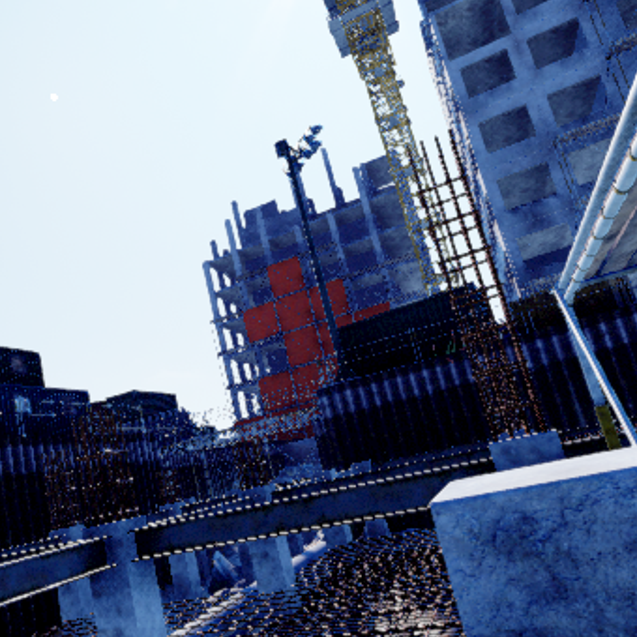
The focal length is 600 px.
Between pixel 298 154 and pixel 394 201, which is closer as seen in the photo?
pixel 298 154

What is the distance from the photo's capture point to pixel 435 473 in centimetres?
643

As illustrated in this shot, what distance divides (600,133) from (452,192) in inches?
1449

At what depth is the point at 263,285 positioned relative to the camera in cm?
7339

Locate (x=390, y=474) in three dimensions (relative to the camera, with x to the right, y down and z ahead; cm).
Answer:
(128, 297, 1144)

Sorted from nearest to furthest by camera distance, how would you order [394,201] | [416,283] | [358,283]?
[358,283], [394,201], [416,283]

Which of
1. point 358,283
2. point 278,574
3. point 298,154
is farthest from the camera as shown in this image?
point 358,283

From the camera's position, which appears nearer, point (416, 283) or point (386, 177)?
point (416, 283)

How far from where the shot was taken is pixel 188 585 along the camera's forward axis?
55.9 ft

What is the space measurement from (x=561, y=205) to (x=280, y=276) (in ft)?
111

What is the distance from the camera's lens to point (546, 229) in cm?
3910

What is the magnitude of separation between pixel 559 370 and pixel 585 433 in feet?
41.4

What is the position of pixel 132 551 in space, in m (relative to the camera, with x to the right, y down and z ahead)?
(-2.36, 2.95, 7.09)

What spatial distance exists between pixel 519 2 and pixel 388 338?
31.8m

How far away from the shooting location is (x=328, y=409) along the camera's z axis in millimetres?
24425

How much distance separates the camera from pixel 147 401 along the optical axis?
4353cm

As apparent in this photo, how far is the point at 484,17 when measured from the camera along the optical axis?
4544cm

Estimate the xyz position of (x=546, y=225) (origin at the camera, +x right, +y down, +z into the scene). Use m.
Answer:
(13.15, -5.34, 39.04)

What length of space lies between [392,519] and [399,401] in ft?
14.8

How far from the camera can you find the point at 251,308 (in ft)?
222

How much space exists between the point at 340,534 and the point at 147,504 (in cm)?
1130

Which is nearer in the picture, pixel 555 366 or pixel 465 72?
pixel 555 366

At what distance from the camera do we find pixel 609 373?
72.8 feet
